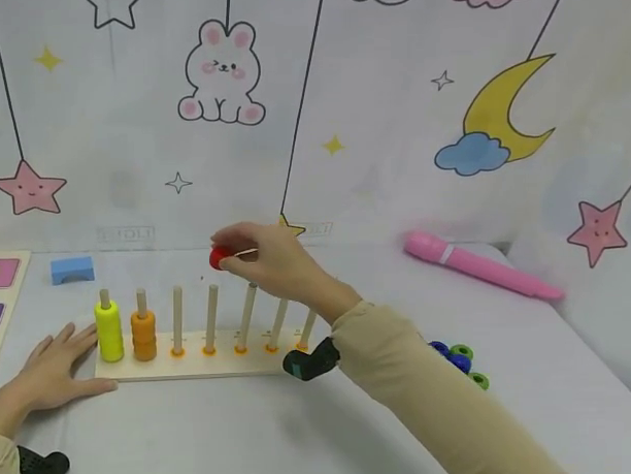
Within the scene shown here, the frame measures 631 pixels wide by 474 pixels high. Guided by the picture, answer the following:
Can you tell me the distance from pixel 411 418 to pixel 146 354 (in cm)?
32.0

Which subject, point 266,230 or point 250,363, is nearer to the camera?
point 266,230

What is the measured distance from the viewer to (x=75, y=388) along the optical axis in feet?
1.613

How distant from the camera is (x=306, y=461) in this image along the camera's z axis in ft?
1.697

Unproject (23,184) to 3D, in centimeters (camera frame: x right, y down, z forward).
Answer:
(-41.1, -8.6, 62.5)

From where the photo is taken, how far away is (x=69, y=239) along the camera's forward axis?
708 millimetres

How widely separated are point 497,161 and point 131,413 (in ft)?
2.169

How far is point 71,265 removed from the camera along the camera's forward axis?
26.01 inches

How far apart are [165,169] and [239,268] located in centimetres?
26.6

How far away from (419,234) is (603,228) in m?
0.238

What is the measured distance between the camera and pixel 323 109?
2.268 ft

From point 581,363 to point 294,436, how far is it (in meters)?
0.439

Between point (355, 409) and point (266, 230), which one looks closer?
point (266, 230)

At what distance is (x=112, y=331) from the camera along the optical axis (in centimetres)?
52.6

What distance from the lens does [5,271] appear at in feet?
2.115

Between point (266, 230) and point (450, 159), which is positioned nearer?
point (266, 230)

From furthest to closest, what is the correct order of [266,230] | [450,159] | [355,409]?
[450,159] > [355,409] > [266,230]

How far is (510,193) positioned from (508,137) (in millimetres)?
113

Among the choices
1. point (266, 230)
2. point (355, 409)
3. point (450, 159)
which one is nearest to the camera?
point (266, 230)

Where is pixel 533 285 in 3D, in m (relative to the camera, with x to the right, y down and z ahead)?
(0.324, 0.086, 0.834)

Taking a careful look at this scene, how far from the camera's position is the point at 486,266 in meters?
0.850

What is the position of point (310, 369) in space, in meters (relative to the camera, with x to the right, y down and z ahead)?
(-0.005, 0.140, 0.466)

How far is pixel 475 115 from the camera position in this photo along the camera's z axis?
29.98 inches
